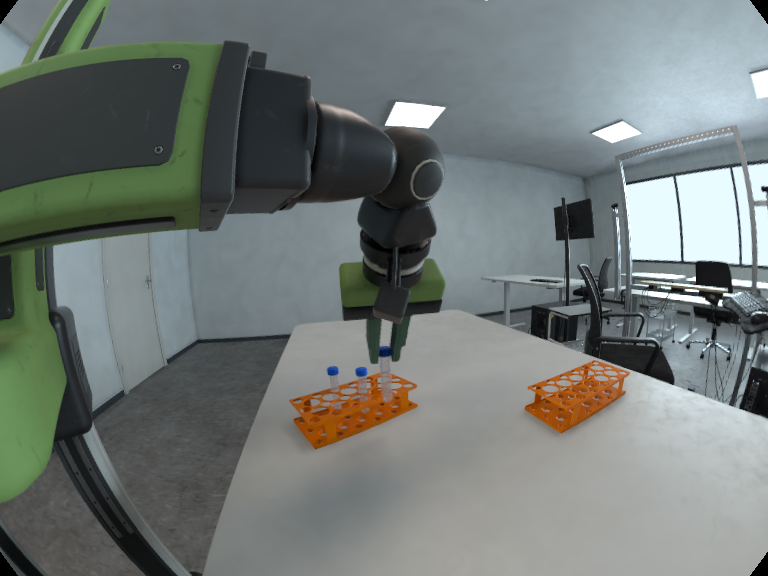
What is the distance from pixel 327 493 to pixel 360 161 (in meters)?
0.35

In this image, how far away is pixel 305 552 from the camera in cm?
17.8

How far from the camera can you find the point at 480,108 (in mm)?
2575

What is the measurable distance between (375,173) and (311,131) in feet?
0.18

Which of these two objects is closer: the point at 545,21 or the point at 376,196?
the point at 376,196

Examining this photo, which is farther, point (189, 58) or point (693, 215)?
point (693, 215)

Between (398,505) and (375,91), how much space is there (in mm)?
2960

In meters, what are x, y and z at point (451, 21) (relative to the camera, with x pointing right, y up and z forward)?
(0.468, 1.849, 1.281)

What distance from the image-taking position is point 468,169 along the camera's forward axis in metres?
4.20

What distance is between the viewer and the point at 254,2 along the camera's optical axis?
36.72 inches

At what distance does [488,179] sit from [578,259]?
268.1cm

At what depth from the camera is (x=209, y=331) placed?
11.758 ft

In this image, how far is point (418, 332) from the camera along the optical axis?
1.01m

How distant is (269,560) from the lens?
0.527 ft

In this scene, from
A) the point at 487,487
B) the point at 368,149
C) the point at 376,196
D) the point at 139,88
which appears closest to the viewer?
the point at 139,88

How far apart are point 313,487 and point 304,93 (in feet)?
1.28

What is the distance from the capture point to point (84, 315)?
51.92 inches

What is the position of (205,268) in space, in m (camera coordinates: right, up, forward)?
(-2.591, 0.283, 3.503)

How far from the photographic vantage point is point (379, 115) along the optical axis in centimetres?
278.9

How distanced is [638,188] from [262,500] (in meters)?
6.25

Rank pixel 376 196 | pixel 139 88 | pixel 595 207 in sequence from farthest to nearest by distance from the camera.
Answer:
pixel 595 207
pixel 376 196
pixel 139 88

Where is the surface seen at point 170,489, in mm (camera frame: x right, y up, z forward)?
(-1062, -1003, 846)

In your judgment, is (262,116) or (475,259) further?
(475,259)
